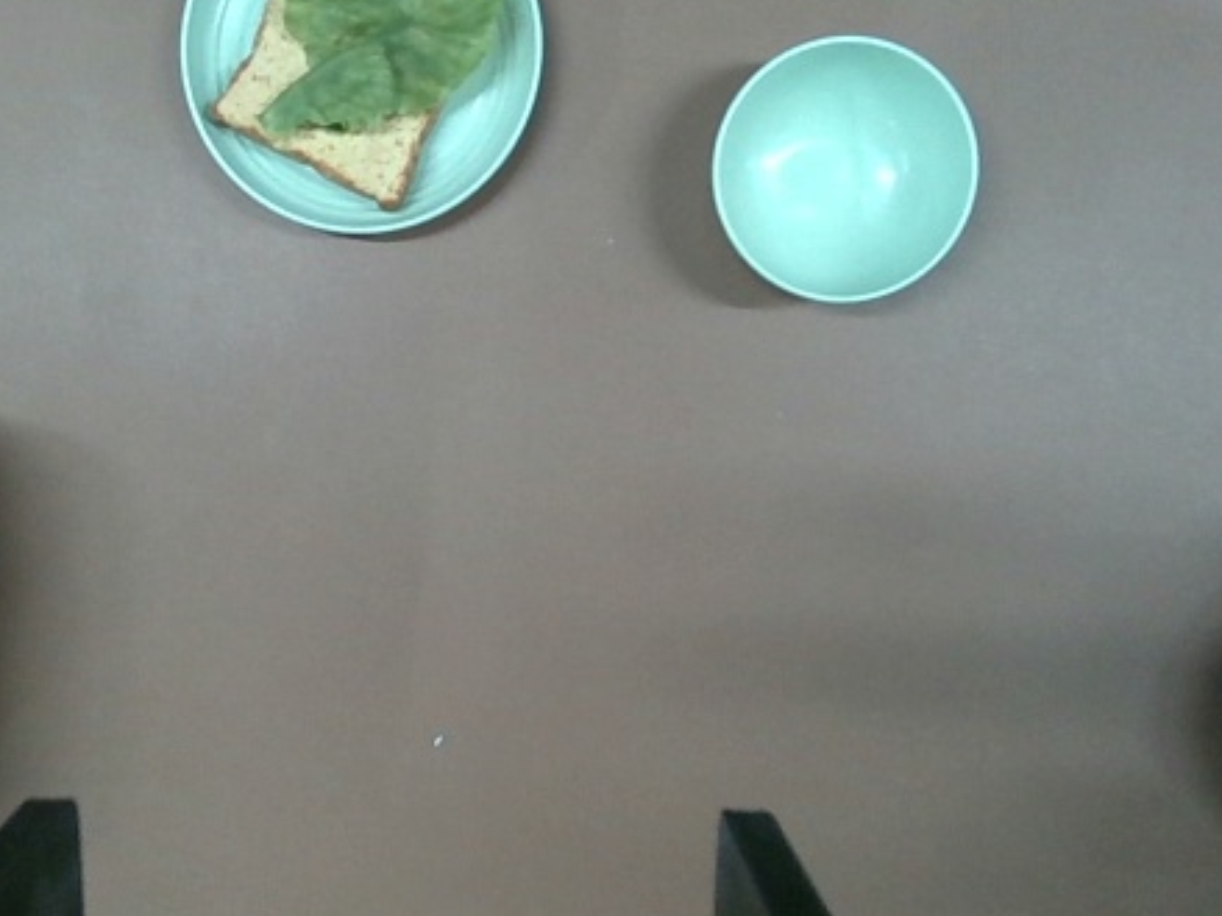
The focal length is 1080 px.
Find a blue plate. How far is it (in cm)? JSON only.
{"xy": [488, 115], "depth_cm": 59.6}
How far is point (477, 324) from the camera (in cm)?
62.1
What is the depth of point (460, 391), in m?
0.62
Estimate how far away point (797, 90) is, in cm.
57.3
